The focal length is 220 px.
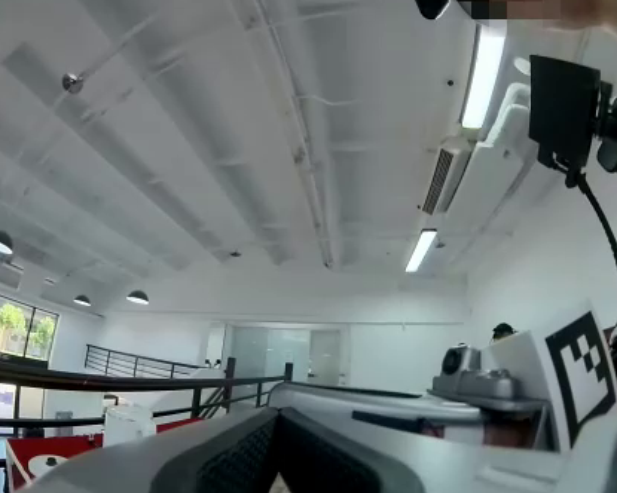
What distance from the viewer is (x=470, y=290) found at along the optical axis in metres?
3.928

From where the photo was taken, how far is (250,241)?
4362mm

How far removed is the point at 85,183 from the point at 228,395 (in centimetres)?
504.0

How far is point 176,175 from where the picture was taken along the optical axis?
3052 millimetres

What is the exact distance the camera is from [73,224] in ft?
11.306

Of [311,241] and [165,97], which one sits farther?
[311,241]

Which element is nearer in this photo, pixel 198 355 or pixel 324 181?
pixel 324 181

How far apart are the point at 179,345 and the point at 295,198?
4478 mm

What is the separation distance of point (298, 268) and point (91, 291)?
256.71 inches

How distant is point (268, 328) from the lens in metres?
6.158

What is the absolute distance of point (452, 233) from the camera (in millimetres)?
3209

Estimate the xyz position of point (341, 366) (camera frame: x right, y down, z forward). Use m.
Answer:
(0.911, 3.012, 5.214)

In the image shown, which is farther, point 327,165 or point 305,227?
point 305,227

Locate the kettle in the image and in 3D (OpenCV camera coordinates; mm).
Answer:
(131,419), at (-440, 421, 347)

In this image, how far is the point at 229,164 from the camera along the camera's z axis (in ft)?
9.144

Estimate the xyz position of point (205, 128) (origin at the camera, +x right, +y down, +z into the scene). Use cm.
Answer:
(-114.7, -144.3, 241.6)

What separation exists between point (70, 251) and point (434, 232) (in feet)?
25.156

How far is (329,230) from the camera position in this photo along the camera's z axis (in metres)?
3.678
